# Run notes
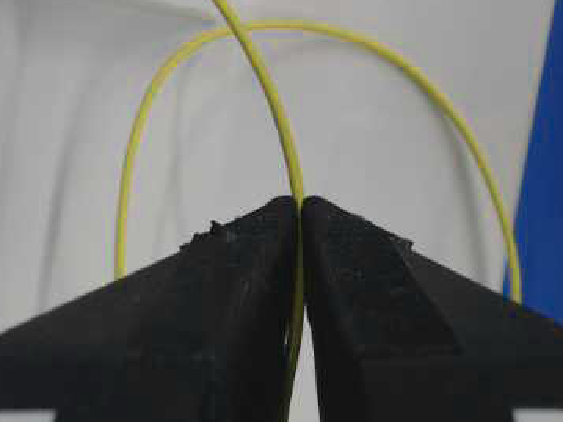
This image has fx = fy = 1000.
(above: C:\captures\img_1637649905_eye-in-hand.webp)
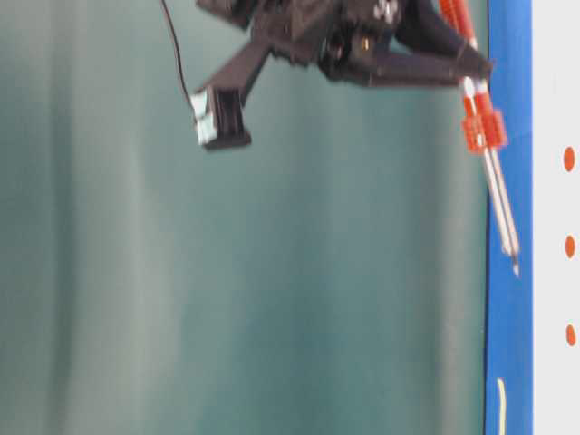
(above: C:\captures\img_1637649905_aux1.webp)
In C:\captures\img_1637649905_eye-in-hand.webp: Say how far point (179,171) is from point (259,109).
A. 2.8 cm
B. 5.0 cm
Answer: A
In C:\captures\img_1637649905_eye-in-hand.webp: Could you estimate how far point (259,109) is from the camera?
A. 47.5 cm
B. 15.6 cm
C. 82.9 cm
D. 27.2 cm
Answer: D
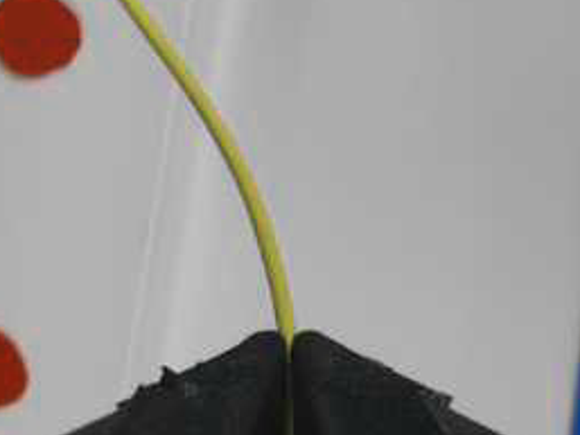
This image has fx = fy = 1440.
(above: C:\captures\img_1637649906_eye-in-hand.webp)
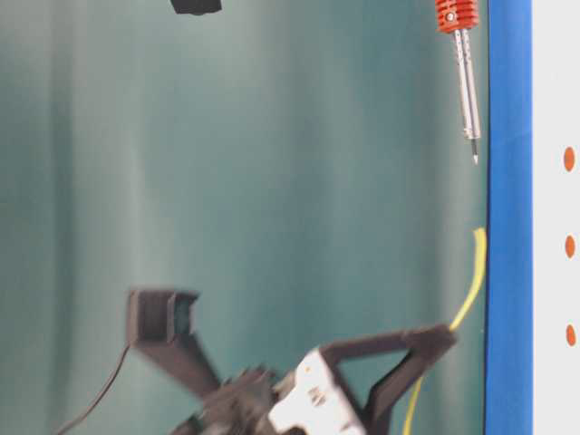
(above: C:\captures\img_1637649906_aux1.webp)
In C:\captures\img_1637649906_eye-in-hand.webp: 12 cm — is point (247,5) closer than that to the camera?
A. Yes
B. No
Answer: B
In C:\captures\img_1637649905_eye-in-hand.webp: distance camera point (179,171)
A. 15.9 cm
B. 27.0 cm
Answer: B
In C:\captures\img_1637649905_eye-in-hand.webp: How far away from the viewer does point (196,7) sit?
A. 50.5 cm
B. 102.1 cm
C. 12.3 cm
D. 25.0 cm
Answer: D
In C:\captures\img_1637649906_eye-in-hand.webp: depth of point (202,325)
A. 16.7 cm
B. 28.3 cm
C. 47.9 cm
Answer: B
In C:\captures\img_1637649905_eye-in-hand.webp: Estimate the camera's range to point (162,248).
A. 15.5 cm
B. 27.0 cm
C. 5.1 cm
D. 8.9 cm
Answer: B
